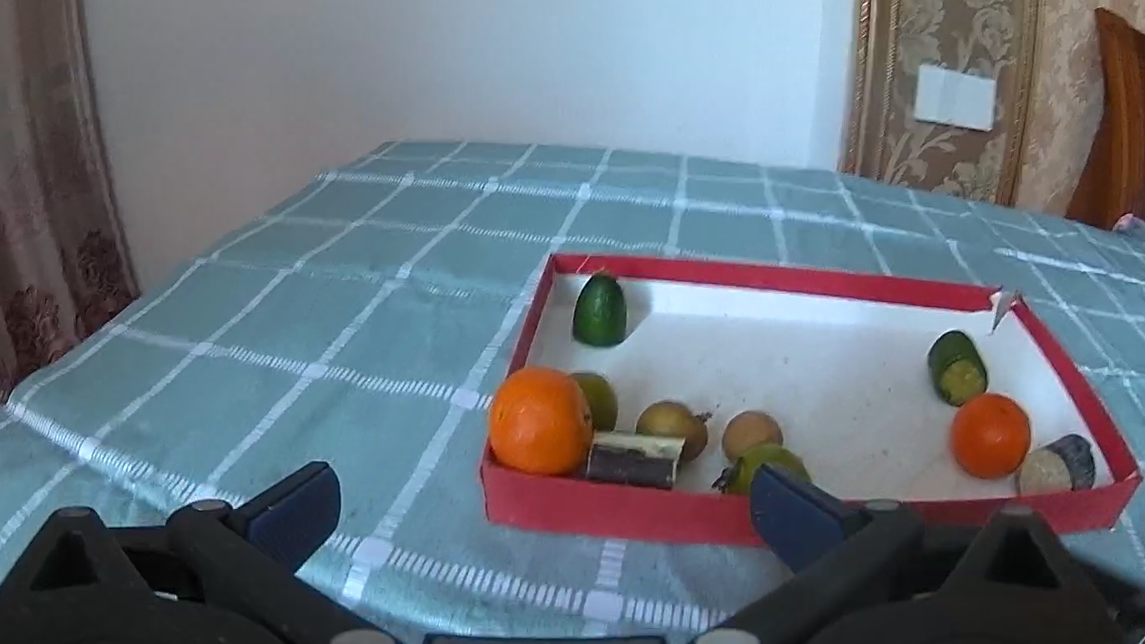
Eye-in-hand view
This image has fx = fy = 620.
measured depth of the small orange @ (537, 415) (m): 0.22
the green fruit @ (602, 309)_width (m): 0.03
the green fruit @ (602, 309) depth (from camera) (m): 0.34
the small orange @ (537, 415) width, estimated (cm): 4
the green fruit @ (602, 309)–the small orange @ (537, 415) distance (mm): 131
